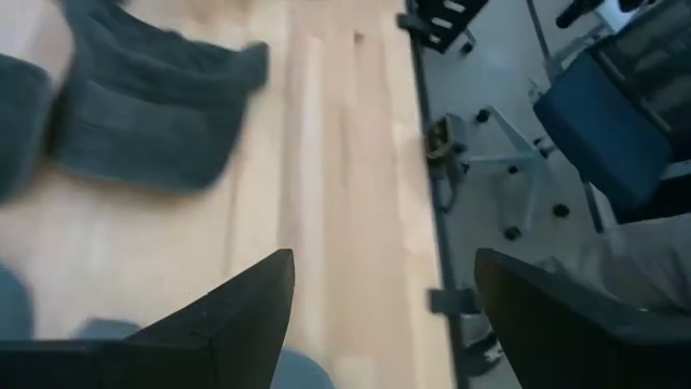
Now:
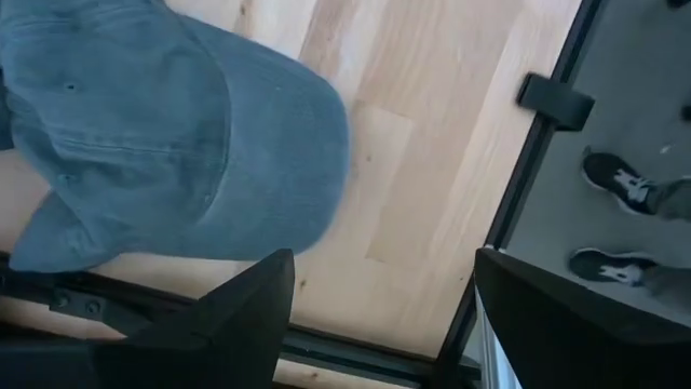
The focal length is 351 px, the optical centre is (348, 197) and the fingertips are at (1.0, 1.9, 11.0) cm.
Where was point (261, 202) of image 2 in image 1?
out of view
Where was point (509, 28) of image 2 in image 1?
[404, 270]
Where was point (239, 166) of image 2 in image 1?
out of view
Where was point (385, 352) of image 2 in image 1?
out of view
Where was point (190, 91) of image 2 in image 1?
out of view
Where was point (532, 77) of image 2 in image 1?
[433, 292]
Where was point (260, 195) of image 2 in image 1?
out of view
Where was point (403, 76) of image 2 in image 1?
[350, 327]
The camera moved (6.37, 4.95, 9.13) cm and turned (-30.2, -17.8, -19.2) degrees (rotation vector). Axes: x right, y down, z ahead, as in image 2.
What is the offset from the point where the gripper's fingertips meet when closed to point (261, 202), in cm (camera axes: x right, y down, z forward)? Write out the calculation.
Same point in image 1: out of view, so can't triangulate
Estimated depth: about 25.6 cm
Right of the camera = (x - centre x) * depth / focal length = (261 - 348) * 25.6 / 351 = -6.3 cm
Down from the camera = (y - centre y) * depth / focal length = (202 - 197) * 25.6 / 351 = 0.4 cm
Offset = (right, down, depth) - fingertips = (-6.3, 0.4, 25.6) - (1.0, 1.9, 11.0) = (-7.3, -1.5, 14.6) cm
Would closing now pinch that exact spot? no
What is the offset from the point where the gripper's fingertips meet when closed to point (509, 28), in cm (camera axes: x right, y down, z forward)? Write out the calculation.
Same point in image 1: (404, 270)
Lens distortion: small
With the camera's turn undone = (404, 270) rotated by (30.2, 17.8, 19.2) degrees = (530, 117)
Shift in y = 117 - 28 = 89 px
Pixels from centre = 117 - 197 = -80 px
Depth = (focal length * move down - pixels from centre * move ahead) / shift = (351 * 4.95 - (-80) * 9.13) / 89 = (1737.45 - (-730.4)) / 89 = 2467.85 / 89 = 27.7 cm
Right of the camera: about 12.9 cm
Down from the camera: about -13.6 cm
Offset = (right, down, depth) - fingertips = (12.9, -13.6, 27.7) - (1.0, 1.9, 11.0) = (11.9, -15.5, 16.7) cm
Would closing now pinch that exact spot? no
